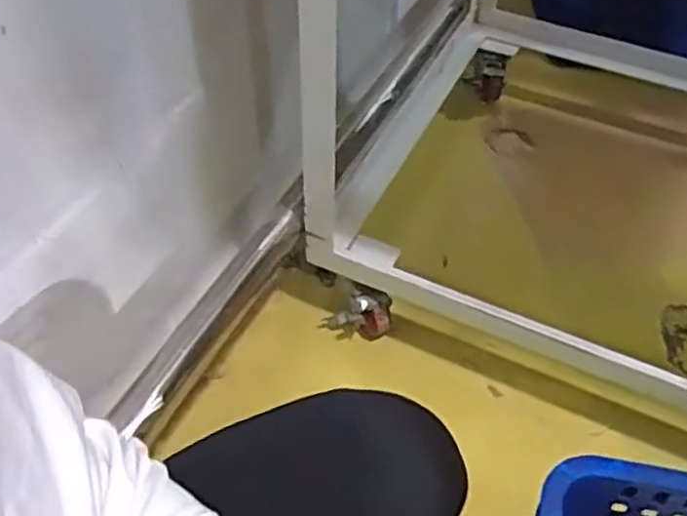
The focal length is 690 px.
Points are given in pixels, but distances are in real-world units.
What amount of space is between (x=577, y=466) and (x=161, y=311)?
56.2 centimetres

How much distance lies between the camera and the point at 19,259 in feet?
2.15

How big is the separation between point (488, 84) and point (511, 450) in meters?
0.68

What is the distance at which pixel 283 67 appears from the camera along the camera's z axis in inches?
43.19

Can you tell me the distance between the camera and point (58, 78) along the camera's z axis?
2.022 ft

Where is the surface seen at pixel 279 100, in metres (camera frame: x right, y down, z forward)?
(-0.103, -0.257, 1.105)

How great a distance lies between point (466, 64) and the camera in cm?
123.1

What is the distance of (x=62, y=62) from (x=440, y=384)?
0.60 metres

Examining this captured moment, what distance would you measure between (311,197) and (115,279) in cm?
24.3

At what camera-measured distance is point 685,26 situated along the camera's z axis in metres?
1.30

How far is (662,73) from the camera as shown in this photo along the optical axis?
4.112 ft

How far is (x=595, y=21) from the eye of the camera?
1311 millimetres

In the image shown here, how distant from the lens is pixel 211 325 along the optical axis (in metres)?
0.77

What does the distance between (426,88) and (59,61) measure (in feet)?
2.08

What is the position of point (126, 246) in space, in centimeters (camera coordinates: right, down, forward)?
(-24.9, -1.7, 80.7)

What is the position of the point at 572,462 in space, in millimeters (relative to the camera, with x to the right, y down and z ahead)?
(185, 162, 568)

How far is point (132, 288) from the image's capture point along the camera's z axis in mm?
840
